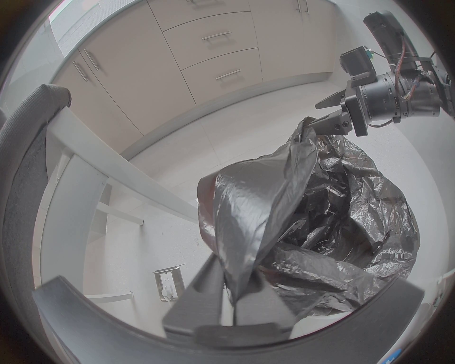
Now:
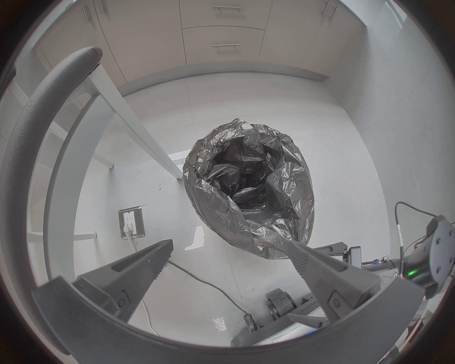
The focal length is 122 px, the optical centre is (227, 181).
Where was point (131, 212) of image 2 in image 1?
[169, 273]
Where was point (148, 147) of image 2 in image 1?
[173, 209]
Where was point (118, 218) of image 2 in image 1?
[154, 279]
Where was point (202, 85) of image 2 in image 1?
[217, 122]
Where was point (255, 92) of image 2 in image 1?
[272, 112]
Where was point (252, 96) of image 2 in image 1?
[270, 117]
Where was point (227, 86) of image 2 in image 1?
[242, 116]
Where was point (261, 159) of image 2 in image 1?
[329, 191]
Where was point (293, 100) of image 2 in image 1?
[312, 108]
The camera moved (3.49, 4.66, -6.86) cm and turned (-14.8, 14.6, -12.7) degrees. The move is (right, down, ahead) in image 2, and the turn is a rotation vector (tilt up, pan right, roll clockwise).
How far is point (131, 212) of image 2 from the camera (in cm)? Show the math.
In image 1: (169, 273)
Lens distortion: too large to triangulate
Depth: about 40.1 cm
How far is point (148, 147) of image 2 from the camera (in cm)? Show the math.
In image 1: (173, 209)
Lens distortion: too large to triangulate
Depth: about 22.2 cm
